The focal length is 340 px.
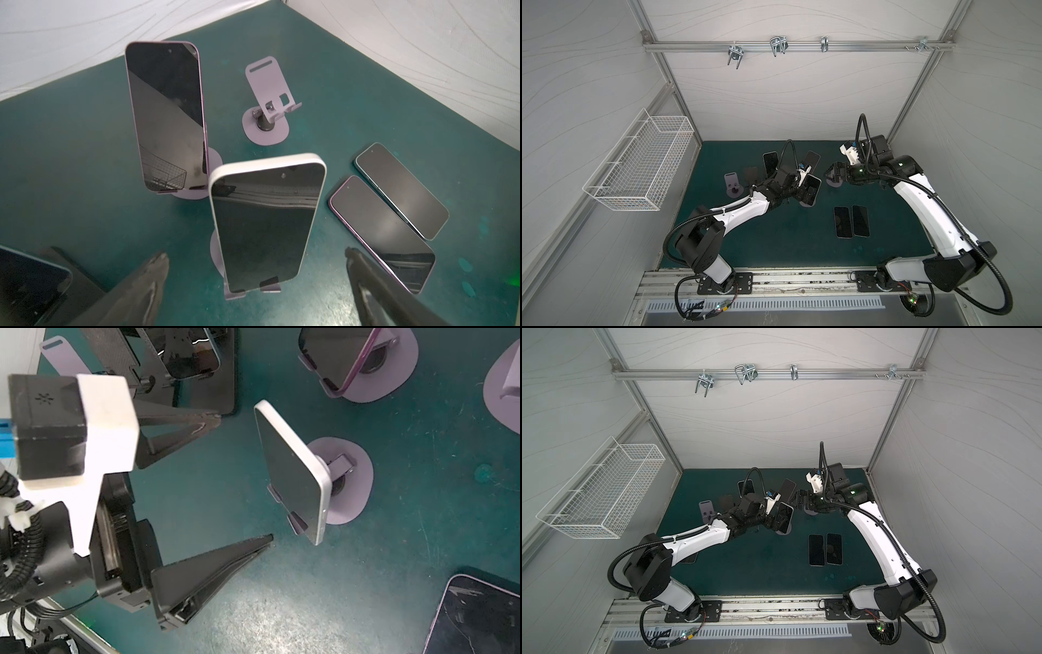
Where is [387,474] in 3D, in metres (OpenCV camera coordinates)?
(0.120, -0.016, 0.346)

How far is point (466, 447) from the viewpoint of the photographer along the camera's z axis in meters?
0.32

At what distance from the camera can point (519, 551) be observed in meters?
0.30

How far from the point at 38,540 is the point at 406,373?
1.092 feet

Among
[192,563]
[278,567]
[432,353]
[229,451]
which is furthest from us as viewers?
[229,451]

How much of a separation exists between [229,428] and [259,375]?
0.228 ft

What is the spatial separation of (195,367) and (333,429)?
163mm

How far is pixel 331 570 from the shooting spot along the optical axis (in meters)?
0.36

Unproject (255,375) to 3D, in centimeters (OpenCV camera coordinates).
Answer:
(-0.6, -13.2, 41.6)

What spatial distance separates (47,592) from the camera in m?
0.20

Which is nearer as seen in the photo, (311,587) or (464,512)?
(464,512)

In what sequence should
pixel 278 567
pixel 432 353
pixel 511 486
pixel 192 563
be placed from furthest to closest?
pixel 278 567
pixel 432 353
pixel 511 486
pixel 192 563

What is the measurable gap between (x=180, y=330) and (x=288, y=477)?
199 millimetres

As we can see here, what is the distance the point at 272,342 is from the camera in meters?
0.41

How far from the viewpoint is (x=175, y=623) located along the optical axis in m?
0.20

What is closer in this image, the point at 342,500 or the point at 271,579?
the point at 342,500

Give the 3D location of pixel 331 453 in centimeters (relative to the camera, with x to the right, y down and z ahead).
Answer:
(7.3, -3.7, 36.8)

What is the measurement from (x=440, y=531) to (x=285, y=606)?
16.7cm

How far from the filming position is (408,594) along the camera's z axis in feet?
1.09

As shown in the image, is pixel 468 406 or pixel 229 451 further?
pixel 229 451

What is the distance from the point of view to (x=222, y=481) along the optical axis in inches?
16.88

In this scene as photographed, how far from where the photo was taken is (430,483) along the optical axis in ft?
1.08
